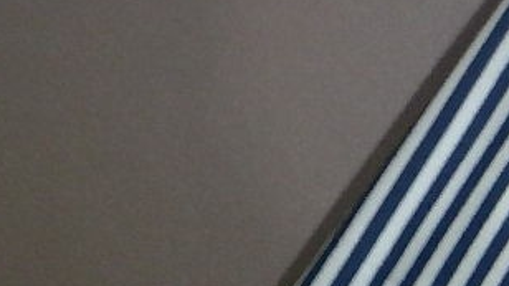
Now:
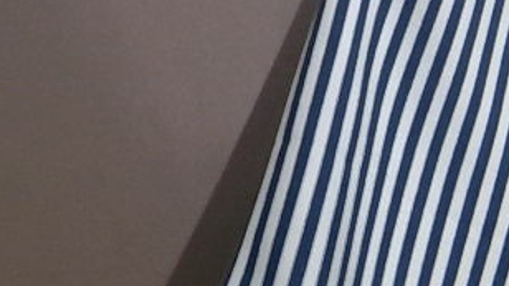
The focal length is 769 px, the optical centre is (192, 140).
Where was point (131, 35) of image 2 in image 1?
[82, 245]
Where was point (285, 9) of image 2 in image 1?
[291, 239]
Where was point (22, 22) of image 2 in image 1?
out of view
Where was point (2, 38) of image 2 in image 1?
out of view
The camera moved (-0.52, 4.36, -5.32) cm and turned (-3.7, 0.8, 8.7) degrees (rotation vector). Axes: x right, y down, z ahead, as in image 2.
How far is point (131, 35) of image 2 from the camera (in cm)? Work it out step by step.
Match in image 1: (82, 245)
Lens distortion: small
Without the rotation = (82, 245) rotated by (3.7, -0.8, -8.7) degrees = (85, 211)
Parallax in y = 211 - 35 = 176 px
Pixels from centre = 211 - 140 = 71 px
Depth = (focal length * move down - pixels from centre * move ahead) / parallax = (769 * 4.36 - 71 * (-5.32)) / 176 = (3352.84 - (-377.72)) / 176 = 3730.56 / 176 = 21.2 cm
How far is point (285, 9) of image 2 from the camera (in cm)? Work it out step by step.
Match in image 1: (291, 239)
Lens distortion: small
Without the rotation = (291, 239) rotated by (3.7, -0.8, -8.7) degrees = (290, 174)
Parallax in y = 174 - 9 = 165 px
Pixels from centre = 174 - 140 = 34 px
Depth = (focal length * move down - pixels from centre * move ahead) / parallax = (769 * 4.36 - 34 * (-5.32)) / 165 = (3352.84 - (-180.88)) / 165 = 3533.72 / 165 = 21.4 cm
